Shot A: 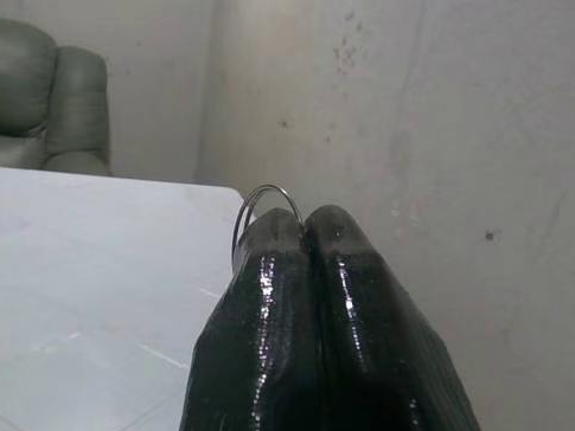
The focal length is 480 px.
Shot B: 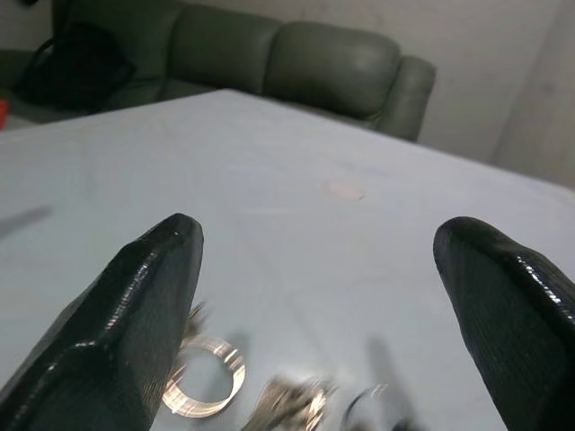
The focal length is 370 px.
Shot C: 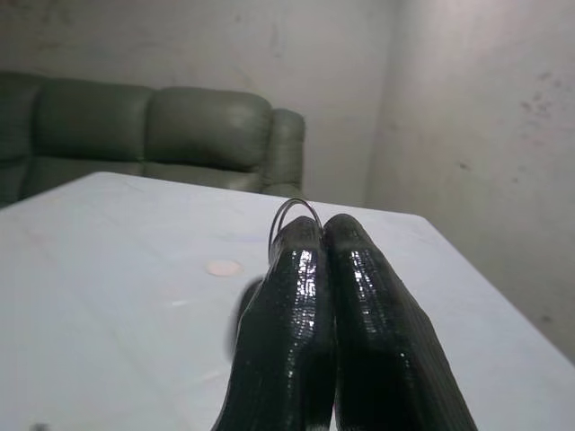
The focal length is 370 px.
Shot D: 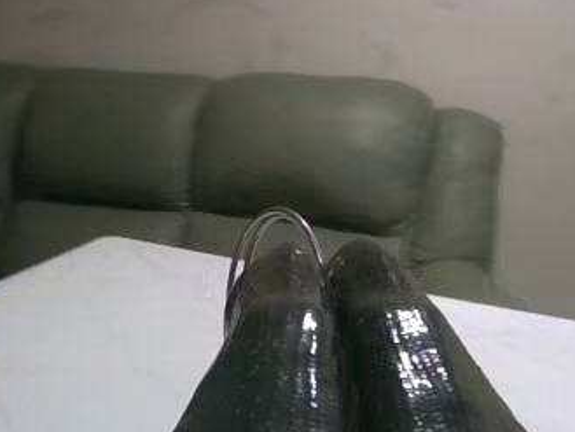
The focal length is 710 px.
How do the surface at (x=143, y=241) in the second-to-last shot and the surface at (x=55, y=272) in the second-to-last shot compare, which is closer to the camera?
the surface at (x=55, y=272) in the second-to-last shot
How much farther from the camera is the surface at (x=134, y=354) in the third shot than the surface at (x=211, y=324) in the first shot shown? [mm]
235 mm
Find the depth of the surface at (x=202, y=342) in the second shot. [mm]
roughly 201 mm
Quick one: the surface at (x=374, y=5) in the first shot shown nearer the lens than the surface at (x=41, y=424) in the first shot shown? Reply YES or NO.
NO
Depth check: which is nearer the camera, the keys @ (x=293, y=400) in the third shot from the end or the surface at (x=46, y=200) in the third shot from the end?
the keys @ (x=293, y=400) in the third shot from the end
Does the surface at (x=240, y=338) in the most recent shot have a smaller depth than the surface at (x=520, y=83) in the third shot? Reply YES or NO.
YES
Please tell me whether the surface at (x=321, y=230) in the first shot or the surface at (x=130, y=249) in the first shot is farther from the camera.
the surface at (x=130, y=249) in the first shot
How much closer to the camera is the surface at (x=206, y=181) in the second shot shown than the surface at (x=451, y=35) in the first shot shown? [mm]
122 mm
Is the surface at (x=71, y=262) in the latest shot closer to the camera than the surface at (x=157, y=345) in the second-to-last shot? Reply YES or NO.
NO
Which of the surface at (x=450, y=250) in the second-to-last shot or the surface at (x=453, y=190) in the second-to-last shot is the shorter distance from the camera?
the surface at (x=450, y=250) in the second-to-last shot
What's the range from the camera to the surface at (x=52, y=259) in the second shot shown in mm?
roughly 236 mm
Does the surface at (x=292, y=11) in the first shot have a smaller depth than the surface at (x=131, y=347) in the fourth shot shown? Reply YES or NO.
NO
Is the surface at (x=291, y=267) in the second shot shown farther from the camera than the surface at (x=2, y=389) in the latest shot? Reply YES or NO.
NO
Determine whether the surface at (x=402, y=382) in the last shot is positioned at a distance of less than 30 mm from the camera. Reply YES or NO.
NO
